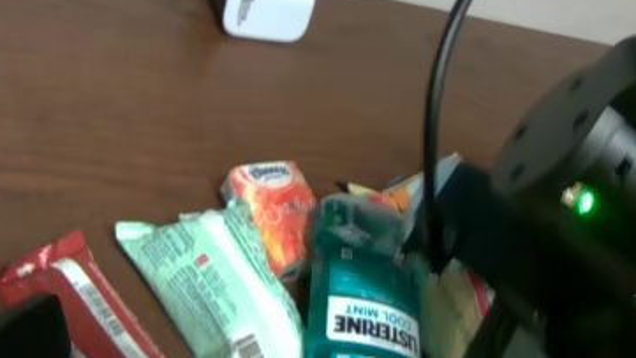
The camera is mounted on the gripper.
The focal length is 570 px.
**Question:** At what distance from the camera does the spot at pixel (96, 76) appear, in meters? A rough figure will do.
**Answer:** 0.42 m

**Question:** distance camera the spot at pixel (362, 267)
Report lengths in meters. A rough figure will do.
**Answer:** 0.33 m

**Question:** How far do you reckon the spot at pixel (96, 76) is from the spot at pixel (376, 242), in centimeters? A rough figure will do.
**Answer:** 24 cm

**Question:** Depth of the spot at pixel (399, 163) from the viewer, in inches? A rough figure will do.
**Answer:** 19 in

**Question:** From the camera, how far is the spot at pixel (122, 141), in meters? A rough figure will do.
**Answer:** 0.39 m

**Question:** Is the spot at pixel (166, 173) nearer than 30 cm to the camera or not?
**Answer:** no

